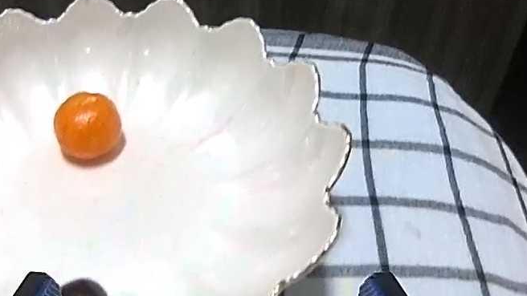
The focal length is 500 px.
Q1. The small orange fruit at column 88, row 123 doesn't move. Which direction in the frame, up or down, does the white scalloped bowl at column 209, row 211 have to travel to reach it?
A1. up

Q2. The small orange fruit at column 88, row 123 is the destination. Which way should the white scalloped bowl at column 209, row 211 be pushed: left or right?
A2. left

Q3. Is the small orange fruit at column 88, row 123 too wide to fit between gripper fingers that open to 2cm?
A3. yes

